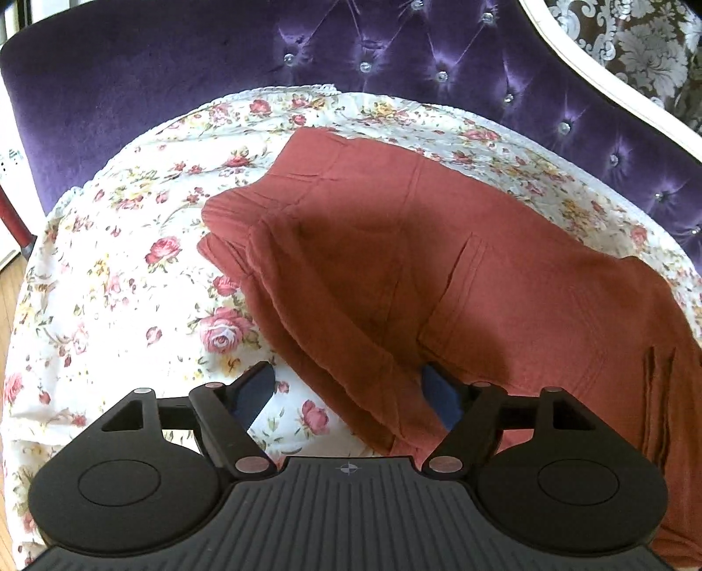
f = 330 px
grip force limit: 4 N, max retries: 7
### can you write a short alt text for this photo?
A gripper reaches toward a rumpled garment lying on a flowery sheet in front of a tufted backrest.

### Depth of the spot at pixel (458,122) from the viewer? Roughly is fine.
36 centimetres

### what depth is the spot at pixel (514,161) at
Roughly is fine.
34 centimetres

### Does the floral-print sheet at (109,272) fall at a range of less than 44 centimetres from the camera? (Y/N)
Y

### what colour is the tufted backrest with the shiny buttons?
deep purple

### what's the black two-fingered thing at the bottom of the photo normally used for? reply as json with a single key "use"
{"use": "gripping and picking up objects"}

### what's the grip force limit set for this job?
4 N

